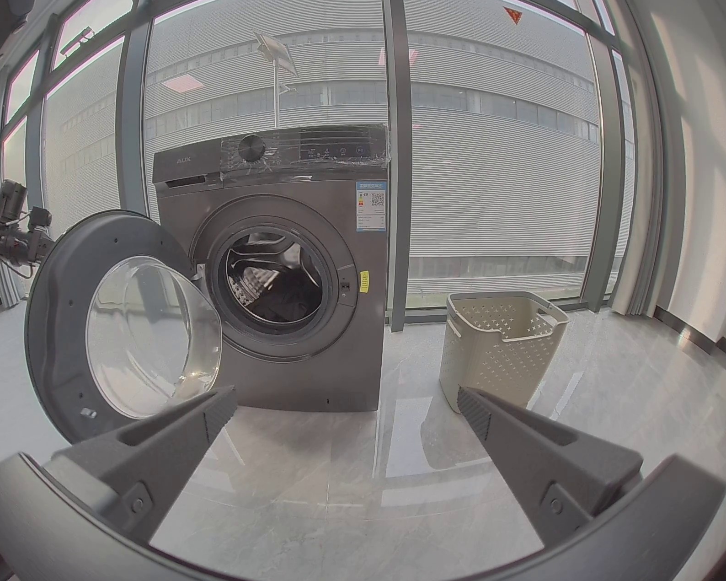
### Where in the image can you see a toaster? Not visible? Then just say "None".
None

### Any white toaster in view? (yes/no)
No.

### From where the camera stands, is the machine at (286, 285) or point (252, 123) closer? Not visible? Then just say "None".
The machine at (286, 285).

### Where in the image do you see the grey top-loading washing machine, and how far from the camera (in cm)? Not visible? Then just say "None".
None

### Locate the basket with one point. Not visible? Then just say "None".
(500, 344)

